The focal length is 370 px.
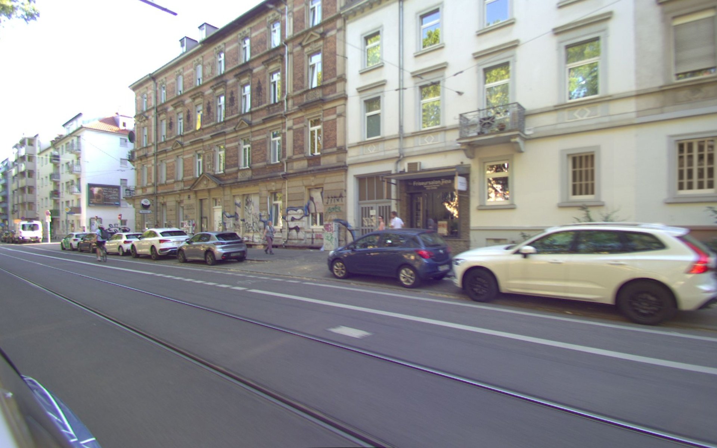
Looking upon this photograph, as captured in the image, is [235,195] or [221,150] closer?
[235,195]

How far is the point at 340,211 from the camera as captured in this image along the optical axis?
63.6 feet

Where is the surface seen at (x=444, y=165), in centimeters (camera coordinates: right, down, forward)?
(392, -238, 1585)

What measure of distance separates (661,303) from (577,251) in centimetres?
231

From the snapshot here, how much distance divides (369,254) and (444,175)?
23.0ft

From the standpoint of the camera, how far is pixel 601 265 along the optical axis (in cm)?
662

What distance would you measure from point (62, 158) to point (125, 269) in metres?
53.3

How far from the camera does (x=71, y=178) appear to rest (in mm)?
51788

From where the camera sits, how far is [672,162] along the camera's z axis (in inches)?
440

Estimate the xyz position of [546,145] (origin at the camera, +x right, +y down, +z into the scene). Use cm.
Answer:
(695, -269, 1338)

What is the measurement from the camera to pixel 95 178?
48.6 metres

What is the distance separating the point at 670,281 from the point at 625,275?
588 millimetres

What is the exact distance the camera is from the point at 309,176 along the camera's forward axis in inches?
822

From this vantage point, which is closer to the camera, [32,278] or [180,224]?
[32,278]

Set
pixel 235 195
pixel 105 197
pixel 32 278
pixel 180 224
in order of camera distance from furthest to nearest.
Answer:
1. pixel 105 197
2. pixel 180 224
3. pixel 235 195
4. pixel 32 278

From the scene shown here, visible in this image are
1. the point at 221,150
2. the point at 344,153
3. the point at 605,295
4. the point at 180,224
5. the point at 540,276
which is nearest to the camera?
the point at 605,295

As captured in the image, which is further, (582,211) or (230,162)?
(230,162)

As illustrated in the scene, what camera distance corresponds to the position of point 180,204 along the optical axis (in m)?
31.8

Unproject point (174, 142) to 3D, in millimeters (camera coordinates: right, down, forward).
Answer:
(-15327, -6680, 31961)

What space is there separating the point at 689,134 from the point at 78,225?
61.3 m

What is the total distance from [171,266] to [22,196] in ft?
245

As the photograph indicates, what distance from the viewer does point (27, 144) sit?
6567cm

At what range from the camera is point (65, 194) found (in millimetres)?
53708
